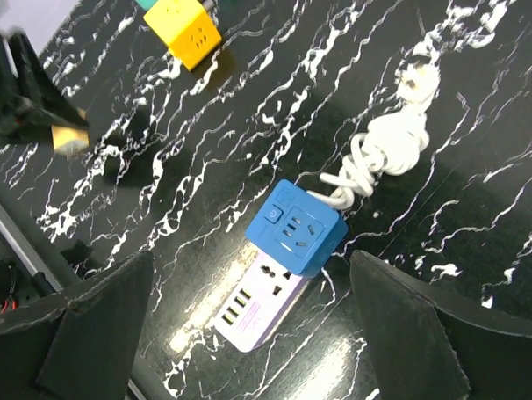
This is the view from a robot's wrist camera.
### Give me the depth of the white plug at pixel 267,290. Tell me briefly.
331 mm, roughly.

### Give me the depth of the yellow plug at pixel 182,22. Tell me briefly.
392 mm, roughly.

### Give me the depth of the blue socket block at pixel 297,229. Tell me briefly.
271 mm, roughly.

### Is the blue socket block at pixel 297,229 on the gripper's line, within 50 mm?
No.

### So is the white plug at pixel 267,290 left of the fingers, or right of them? Tell me briefly.
My answer: right.

### Sideways, where's the yellow plug at pixel 182,22 compared to the fingertips? Tell me briefly.
Roughly 80 mm left.

